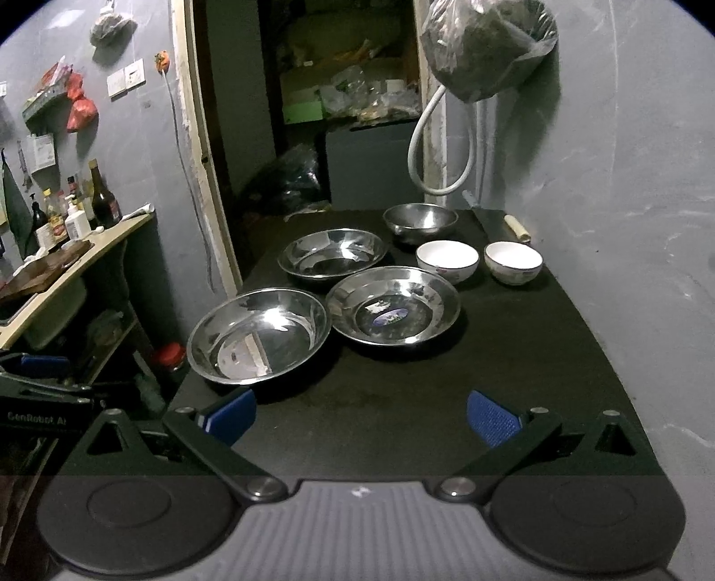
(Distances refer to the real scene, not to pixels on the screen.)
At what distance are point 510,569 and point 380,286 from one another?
0.406 meters

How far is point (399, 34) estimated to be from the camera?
151.3cm

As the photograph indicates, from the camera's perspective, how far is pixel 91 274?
0.919m

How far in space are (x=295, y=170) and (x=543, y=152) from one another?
1.648 meters

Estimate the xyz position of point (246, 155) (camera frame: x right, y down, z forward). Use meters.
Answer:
(-0.699, -0.918, 1.747)

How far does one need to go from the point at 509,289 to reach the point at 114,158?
50.11 inches

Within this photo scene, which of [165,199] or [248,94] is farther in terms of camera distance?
[248,94]

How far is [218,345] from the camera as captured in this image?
0.355 meters

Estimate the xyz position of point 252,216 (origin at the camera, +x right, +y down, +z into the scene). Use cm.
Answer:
(-65.8, -55.0, 184.7)

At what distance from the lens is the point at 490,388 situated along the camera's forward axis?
29.3cm

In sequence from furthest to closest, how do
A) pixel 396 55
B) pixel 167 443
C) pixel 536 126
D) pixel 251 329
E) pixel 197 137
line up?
pixel 396 55, pixel 197 137, pixel 536 126, pixel 251 329, pixel 167 443

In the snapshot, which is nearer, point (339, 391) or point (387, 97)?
point (339, 391)

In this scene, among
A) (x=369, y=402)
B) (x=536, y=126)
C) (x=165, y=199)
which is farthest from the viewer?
(x=165, y=199)

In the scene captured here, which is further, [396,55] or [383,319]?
[396,55]

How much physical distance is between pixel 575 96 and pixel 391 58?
6.024ft

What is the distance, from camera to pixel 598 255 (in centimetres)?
32.3

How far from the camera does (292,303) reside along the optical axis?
0.402 m

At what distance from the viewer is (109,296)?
3.291 ft

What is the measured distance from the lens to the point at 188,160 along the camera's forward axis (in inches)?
34.40

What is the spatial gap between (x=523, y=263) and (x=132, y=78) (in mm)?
1232

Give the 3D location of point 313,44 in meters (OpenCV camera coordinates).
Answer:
(-0.305, -1.644, 1.563)

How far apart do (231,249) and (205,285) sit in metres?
0.178

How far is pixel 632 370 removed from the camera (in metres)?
0.255
